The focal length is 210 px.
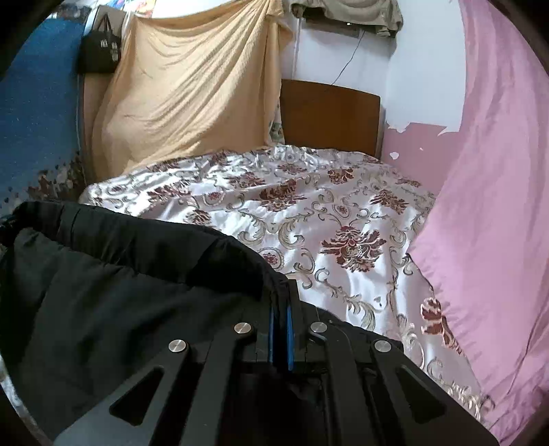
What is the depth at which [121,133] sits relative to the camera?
0.834 metres

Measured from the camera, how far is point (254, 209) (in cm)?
57.6

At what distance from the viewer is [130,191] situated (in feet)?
1.847

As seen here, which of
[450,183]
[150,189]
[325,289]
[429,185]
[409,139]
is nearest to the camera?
[325,289]

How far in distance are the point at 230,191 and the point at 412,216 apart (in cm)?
55.5

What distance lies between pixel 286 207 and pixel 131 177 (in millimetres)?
599

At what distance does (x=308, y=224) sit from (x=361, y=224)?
15.4 centimetres

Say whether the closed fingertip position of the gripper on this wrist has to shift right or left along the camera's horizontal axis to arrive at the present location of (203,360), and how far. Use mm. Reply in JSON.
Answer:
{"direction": "left", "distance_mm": 25}

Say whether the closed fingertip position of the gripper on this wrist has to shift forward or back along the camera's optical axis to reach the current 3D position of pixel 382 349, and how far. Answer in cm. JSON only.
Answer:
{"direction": "back", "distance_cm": 7.3}

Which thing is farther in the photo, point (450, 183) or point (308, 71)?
point (308, 71)

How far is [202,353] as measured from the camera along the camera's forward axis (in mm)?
60

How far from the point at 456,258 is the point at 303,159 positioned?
0.936 m

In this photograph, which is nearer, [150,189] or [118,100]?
[150,189]

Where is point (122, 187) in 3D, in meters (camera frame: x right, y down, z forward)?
(-0.507, -0.146, 0.554)

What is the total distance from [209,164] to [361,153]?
102.0 cm

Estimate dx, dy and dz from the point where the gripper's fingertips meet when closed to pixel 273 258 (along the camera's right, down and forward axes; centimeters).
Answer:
(-0.5, 1.6, 29.3)

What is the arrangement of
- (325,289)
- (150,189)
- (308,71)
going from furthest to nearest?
(308,71) → (150,189) → (325,289)

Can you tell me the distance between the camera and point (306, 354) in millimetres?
61

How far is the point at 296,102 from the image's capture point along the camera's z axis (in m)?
1.232

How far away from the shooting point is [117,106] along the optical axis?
825mm

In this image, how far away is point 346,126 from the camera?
1289 mm

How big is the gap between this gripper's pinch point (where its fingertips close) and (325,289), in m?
0.252

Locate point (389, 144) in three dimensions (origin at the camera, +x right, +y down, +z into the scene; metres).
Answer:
(0.799, -0.609, 1.236)

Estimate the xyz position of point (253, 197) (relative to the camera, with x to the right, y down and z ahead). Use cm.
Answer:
(-6.8, -10.3, 63.0)

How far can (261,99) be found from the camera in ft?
3.947

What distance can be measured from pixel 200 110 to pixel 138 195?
674 mm

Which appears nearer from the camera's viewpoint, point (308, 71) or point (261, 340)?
point (261, 340)
